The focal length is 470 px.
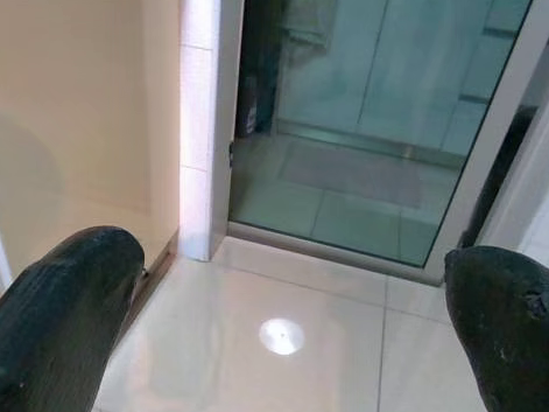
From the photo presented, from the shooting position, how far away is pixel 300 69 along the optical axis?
1070 millimetres

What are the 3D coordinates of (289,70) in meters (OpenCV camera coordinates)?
(0.035, -0.308, 1.079)

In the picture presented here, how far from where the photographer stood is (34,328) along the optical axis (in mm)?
62

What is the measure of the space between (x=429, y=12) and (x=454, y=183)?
1.234 feet

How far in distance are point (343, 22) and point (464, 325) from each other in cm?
99.5

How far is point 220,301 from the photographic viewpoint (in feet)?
3.565

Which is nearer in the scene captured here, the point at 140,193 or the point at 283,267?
the point at 140,193

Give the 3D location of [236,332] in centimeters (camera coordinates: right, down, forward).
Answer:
(-8.3, 27.4, 101.8)

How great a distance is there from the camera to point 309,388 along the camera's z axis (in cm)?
92.9

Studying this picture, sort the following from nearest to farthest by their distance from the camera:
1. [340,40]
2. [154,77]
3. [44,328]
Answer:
[44,328]
[154,77]
[340,40]

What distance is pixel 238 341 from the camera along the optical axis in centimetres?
99.9

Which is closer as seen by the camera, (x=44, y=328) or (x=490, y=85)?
(x=44, y=328)

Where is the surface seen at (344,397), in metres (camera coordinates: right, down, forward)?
(0.137, 0.375, 0.923)

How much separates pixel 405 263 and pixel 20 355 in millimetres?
1235

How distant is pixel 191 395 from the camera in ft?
2.908

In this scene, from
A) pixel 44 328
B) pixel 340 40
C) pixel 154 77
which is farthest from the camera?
pixel 340 40

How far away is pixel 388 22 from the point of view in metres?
0.971

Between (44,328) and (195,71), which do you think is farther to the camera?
(195,71)

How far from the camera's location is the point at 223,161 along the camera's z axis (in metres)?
1.093

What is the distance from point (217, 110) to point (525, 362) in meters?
0.941

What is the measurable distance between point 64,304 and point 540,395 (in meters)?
0.072

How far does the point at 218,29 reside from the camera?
34.98 inches

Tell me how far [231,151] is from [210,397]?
1.805 feet
